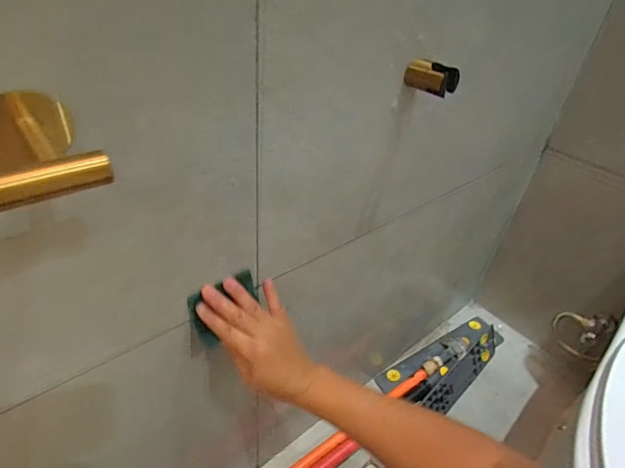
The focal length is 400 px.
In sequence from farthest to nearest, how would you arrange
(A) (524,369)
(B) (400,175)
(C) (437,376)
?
1. (A) (524,369)
2. (C) (437,376)
3. (B) (400,175)

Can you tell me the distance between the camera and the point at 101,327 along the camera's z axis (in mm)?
356

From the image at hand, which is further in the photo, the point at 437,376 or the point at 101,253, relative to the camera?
the point at 437,376

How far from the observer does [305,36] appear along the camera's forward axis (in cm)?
33.7

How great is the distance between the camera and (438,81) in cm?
42.0

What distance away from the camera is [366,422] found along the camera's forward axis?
409 mm

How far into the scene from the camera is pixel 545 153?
89.4 centimetres

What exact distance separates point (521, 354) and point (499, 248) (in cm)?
27.9

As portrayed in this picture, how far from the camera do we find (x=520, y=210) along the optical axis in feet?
3.316

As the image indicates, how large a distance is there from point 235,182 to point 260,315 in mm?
153

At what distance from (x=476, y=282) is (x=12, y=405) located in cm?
105.7

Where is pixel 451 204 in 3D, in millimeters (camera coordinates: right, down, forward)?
(263, -56, 757)

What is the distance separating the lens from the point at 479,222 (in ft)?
2.987

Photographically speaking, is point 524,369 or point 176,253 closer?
point 176,253

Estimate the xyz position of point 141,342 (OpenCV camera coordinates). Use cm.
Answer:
(-16.9, 10.7, 39.5)

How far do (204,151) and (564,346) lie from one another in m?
0.989

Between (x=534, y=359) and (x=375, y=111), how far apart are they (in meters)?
0.899

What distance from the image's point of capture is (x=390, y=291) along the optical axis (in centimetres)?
77.5

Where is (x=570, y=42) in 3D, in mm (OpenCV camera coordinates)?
(495, -367, 767)

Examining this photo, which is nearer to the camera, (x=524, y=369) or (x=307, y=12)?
(x=307, y=12)

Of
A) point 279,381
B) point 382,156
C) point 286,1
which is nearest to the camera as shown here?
point 286,1

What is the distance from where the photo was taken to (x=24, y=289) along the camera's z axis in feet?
0.976

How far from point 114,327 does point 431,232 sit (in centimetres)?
56.4
